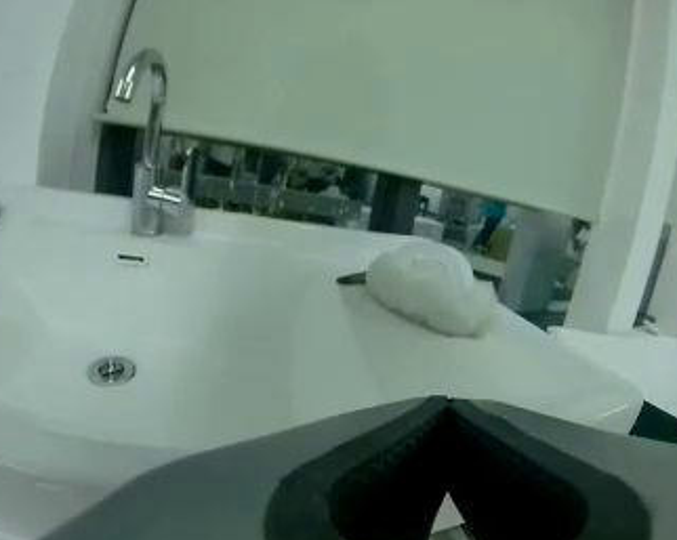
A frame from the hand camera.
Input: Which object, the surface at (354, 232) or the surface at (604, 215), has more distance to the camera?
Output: surface at (604, 215)
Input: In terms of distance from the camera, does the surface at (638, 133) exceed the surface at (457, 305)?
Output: Yes
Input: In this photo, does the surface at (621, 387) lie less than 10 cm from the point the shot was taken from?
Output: No
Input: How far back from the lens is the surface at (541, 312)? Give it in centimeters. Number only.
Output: 132.4
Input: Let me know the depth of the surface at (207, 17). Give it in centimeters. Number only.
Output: 59.1
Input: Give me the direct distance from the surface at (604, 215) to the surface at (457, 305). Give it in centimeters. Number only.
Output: 102.0
